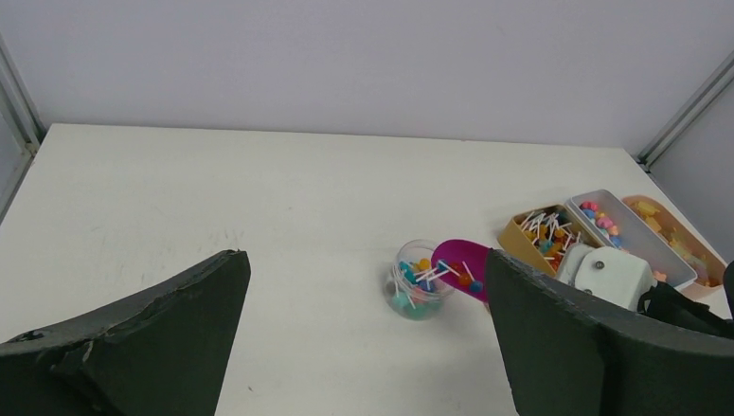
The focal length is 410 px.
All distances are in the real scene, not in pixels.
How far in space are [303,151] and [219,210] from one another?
18.5cm

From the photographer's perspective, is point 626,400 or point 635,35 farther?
point 635,35

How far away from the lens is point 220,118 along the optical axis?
0.680 m

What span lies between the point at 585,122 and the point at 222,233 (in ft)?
2.390

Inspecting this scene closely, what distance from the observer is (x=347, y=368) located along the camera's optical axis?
1.508ft

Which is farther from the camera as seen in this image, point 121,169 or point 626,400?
point 121,169

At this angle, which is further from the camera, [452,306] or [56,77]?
[56,77]

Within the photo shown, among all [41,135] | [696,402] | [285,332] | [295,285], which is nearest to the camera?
[696,402]

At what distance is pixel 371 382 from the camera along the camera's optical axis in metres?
0.455

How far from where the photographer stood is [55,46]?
552 millimetres

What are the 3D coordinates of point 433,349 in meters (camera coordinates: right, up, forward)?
(0.080, -0.171, 0.496)

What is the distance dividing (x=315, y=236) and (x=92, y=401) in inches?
20.08

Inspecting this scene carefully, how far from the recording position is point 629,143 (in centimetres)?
90.2

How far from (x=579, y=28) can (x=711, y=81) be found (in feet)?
1.163

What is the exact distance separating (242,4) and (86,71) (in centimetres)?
25.0

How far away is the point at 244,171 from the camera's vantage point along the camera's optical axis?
635 mm

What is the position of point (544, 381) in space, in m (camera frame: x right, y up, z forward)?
(0.043, -0.042, 0.098)

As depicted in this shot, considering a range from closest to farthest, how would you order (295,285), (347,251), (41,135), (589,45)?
(295,285), (347,251), (41,135), (589,45)

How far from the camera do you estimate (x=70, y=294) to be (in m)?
0.456

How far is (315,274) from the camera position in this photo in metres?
0.535

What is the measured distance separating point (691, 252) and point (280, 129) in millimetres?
724

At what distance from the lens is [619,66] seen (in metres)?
0.739

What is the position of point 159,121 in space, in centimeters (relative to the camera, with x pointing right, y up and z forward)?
(-33.8, 14.0, 66.5)
